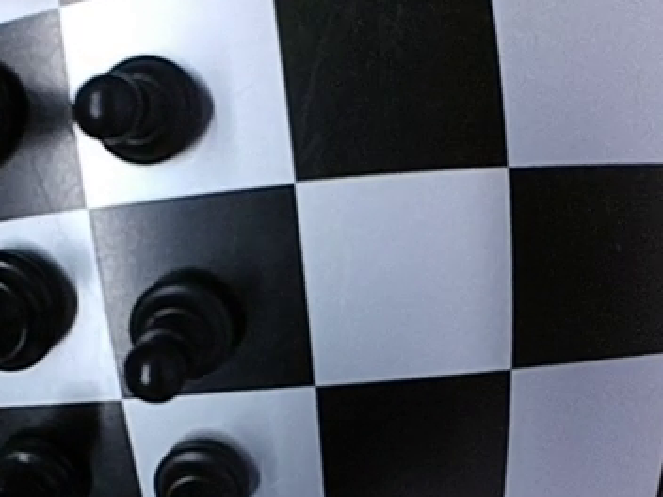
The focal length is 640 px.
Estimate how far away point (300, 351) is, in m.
0.10
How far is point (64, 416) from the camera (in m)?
0.11
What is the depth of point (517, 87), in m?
0.08
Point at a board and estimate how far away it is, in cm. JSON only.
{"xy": [507, 189], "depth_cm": 8.7}
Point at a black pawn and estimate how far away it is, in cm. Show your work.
Position in the image: (185, 324)
Opposite edges: (138, 299), (210, 371)
Apparent span = √((210 - 138)² + (371 - 299)²) = 102 px
True span ≈ 1.5 cm
Distance from the camera = focal length × true span / apparent span = 640 × 1.5 / 102 = 9.4 cm
